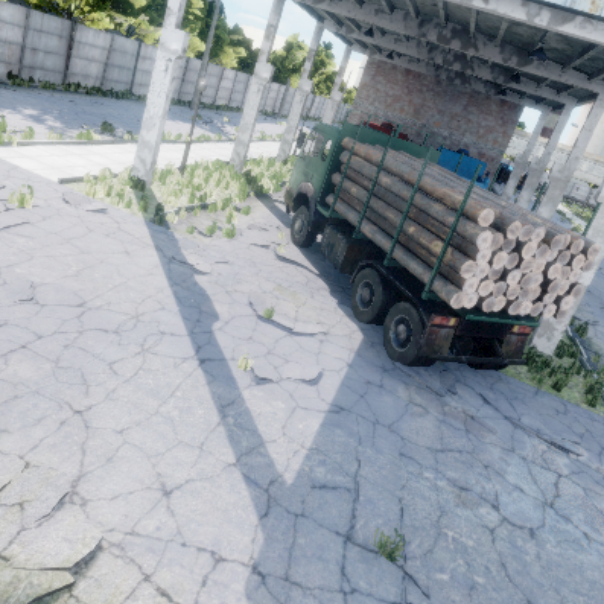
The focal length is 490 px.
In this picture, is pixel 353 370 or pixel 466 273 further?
pixel 353 370

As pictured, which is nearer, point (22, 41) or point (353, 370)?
point (353, 370)

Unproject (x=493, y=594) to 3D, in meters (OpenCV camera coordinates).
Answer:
(2.18, 3.24, 5.89)

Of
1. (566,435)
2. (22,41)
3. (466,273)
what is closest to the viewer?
(466,273)

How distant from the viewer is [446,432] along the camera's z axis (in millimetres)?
8423

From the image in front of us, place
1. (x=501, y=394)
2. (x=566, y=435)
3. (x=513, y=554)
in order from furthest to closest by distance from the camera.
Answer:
1. (x=501, y=394)
2. (x=566, y=435)
3. (x=513, y=554)

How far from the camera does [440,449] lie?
796 centimetres

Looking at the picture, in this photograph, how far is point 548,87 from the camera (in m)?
21.7

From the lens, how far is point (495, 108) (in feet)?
96.6

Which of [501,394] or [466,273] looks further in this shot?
[501,394]

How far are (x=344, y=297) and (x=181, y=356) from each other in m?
5.34

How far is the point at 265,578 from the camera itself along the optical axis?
5222 mm

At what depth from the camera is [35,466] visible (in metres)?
5.42

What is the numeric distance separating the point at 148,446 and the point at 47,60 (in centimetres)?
2725

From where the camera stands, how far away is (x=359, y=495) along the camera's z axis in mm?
6534

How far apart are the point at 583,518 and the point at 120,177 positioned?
14.3 metres

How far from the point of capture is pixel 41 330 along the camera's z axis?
24.7 ft

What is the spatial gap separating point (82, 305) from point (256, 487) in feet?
14.6

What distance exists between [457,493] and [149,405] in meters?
4.43

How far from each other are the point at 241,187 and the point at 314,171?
507cm

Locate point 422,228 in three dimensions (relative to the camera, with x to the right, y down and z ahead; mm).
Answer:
(2344, -1459, 9267)

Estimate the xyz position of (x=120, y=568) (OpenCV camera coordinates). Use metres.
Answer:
(-1.65, 2.39, 4.88)

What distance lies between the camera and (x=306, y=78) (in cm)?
2501
